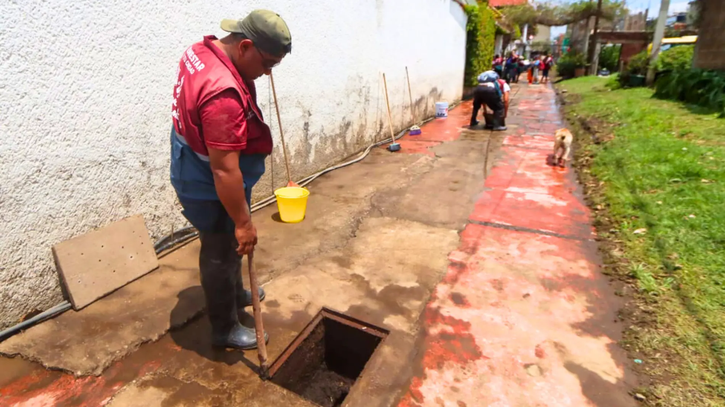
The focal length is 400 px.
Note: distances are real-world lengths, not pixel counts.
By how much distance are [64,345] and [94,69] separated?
5.81ft

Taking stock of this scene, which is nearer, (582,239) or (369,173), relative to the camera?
(582,239)

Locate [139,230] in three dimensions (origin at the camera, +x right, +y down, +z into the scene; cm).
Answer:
(-172, 21, 308)

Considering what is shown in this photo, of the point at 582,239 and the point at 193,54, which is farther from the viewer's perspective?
the point at 582,239

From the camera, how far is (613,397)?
6.86 feet

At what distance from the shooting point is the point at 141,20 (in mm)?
2936

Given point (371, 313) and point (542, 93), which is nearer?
point (371, 313)

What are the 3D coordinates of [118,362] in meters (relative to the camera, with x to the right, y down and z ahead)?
(-1.39, 0.91, 2.27)

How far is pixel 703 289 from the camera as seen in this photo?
2793mm

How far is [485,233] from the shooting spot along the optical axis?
393cm

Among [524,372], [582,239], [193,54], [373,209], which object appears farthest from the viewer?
[373,209]

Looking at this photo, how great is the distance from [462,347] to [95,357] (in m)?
2.13

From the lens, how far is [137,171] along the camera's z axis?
10.2 ft

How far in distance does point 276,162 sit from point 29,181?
246cm

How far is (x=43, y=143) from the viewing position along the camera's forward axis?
97.0 inches

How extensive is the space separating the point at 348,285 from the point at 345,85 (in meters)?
3.77

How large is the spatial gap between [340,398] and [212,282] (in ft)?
3.54

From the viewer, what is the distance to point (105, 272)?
2.83m

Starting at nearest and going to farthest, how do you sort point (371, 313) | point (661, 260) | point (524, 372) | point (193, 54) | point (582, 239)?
1. point (193, 54)
2. point (524, 372)
3. point (371, 313)
4. point (661, 260)
5. point (582, 239)

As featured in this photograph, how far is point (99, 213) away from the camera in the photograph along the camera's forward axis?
9.41ft

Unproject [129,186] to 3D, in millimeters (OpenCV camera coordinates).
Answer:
(-1786, -130, 3053)

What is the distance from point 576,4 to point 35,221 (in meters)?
26.6

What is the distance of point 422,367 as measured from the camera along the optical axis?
228cm
